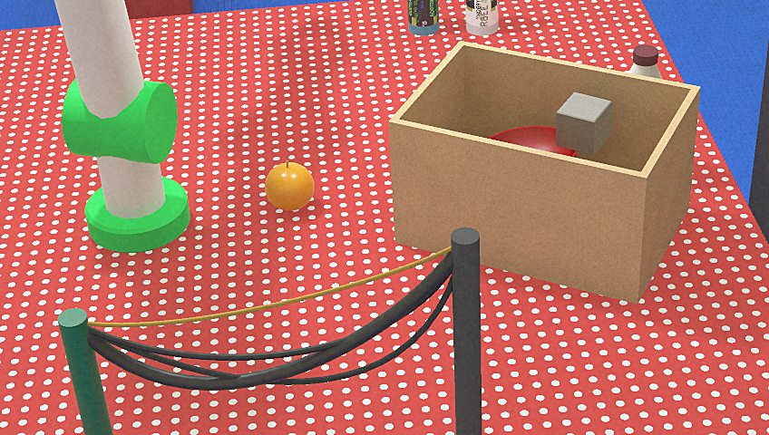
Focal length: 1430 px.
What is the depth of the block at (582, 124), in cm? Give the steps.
Real span ≈ 6.4 cm
Endpoints: (576, 150), (590, 96)
Span in pixels = sqrt((590 - 576)^2 + (150 - 96)^2) = 56 px
Depth = focal length * real span / span in pixels = 1430 * 6.4 / 56 = 163.4 cm
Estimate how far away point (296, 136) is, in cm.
190.8
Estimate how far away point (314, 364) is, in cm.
127.3
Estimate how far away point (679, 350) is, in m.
1.53
